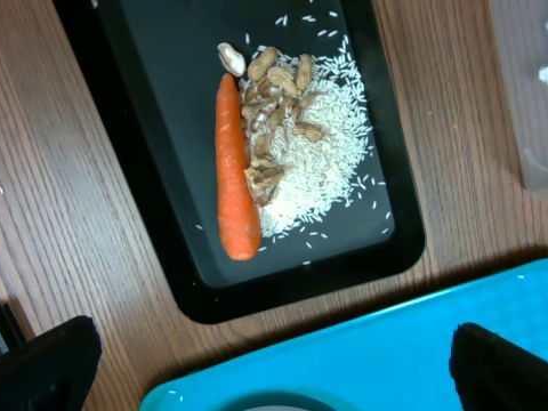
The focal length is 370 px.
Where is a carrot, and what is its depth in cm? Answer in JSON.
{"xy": [238, 217], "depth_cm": 26.8}
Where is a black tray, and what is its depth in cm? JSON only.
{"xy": [144, 47], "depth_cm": 26.8}
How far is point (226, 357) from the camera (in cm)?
33.2
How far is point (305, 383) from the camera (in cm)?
33.5
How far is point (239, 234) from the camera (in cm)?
27.0
